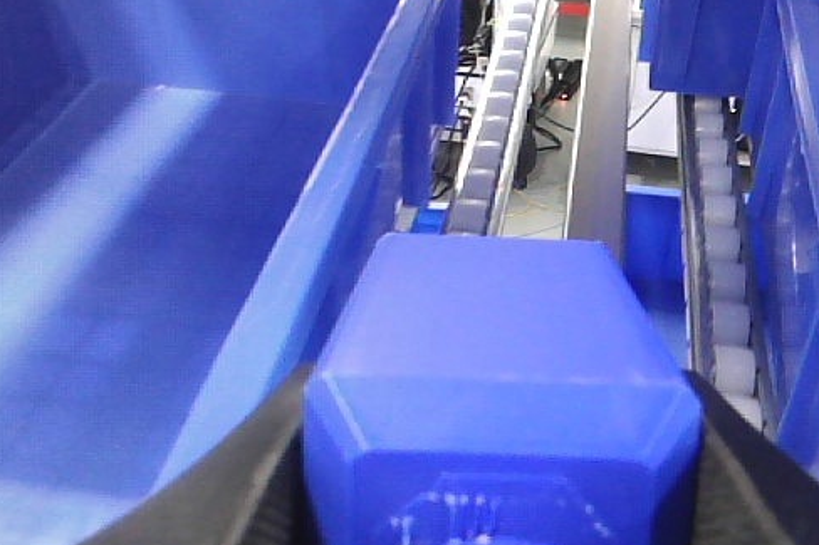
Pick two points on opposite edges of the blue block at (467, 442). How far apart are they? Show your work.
True span ≈ 4.5 cm
Edge pixels: (304, 442), (699, 442)
Span in the image = 699 − 304 = 395 px
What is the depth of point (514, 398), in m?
0.091
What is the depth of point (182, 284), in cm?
50.3
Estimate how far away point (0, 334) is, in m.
0.468
